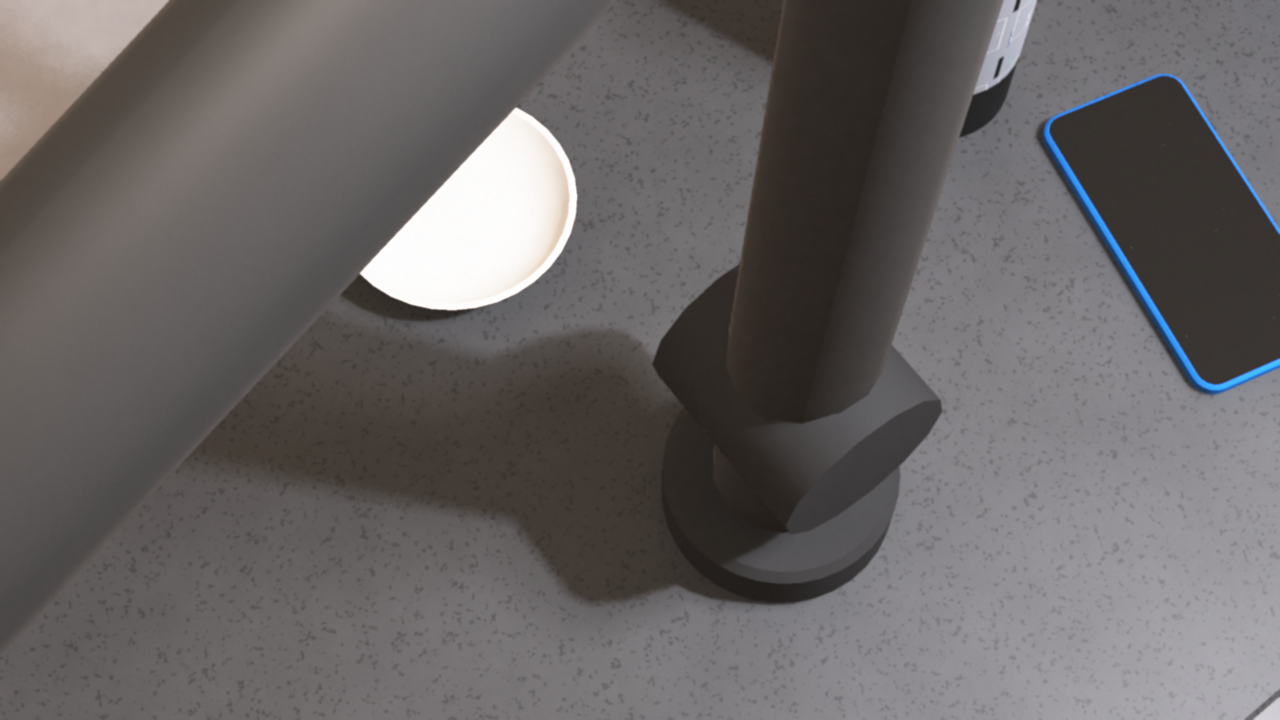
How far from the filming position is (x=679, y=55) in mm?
1059

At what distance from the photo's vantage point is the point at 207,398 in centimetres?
39.8

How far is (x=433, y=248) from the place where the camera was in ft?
3.310

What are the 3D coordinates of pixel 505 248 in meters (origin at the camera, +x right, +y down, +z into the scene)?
(-0.064, -0.053, 1.009)

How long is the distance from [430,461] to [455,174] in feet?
0.486

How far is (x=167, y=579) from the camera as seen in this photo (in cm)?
94.4

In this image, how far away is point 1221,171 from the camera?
1.024 metres

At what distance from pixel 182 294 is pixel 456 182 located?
646 millimetres

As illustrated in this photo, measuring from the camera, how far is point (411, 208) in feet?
1.333

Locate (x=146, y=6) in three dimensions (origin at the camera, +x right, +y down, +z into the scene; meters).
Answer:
(-0.498, -0.357, 2.134)

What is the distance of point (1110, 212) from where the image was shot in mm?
1014

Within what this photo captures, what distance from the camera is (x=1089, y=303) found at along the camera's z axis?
100.3cm

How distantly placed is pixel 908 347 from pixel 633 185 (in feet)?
0.510

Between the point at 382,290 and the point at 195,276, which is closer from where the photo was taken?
the point at 195,276

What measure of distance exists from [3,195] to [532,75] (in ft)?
0.331

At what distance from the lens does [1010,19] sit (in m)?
0.953

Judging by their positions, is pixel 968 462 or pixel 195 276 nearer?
pixel 195 276

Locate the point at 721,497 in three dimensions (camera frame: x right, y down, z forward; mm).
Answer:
(36, 60, 924)

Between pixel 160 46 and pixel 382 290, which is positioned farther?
pixel 382 290

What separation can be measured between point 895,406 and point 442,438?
251mm

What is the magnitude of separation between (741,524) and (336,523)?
0.606ft
